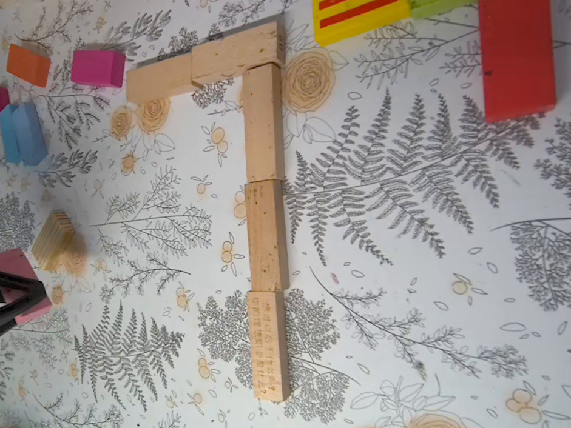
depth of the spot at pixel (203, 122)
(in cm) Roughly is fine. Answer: about 34 cm
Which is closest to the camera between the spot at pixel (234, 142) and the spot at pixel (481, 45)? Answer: the spot at pixel (481, 45)
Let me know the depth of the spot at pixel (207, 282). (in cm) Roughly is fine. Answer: about 33 cm
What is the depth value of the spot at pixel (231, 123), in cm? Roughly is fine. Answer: about 33 cm
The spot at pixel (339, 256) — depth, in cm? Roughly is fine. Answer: about 29 cm
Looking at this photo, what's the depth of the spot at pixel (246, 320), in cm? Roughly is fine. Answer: about 32 cm
